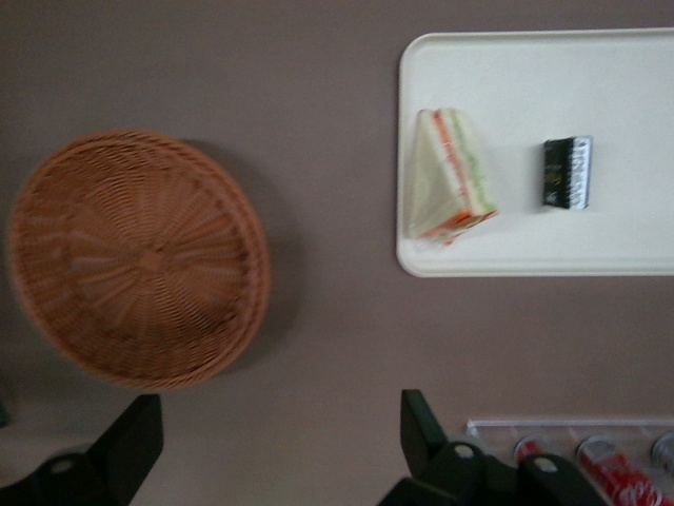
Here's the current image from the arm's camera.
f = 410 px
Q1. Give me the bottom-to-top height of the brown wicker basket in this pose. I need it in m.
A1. 0.06

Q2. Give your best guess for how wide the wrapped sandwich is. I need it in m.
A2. 0.08

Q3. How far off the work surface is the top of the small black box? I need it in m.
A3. 0.06

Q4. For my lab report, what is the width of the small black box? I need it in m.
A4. 0.05

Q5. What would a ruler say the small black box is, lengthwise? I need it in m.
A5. 0.07

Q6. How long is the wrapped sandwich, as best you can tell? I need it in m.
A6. 0.15

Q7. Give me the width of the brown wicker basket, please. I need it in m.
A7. 0.29

